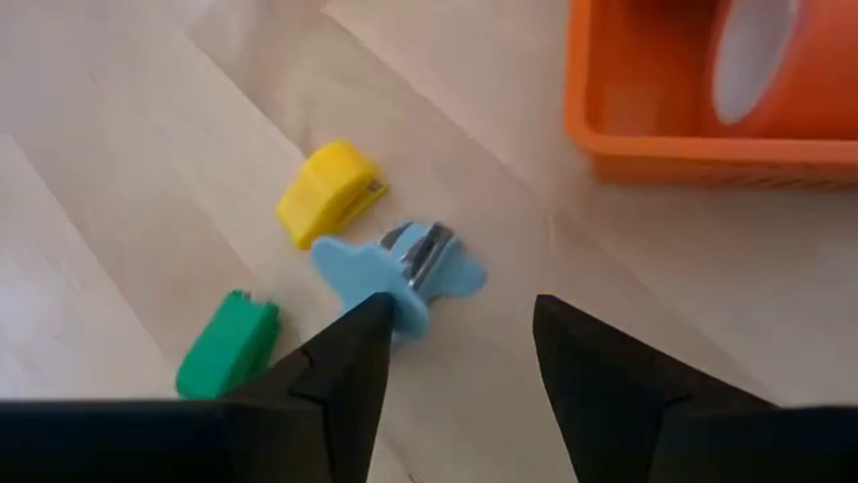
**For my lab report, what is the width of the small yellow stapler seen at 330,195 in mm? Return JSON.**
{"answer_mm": 26}

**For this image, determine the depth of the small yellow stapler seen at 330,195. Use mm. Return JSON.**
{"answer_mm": 141}

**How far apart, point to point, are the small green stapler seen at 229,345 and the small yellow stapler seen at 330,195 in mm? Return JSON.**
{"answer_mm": 56}

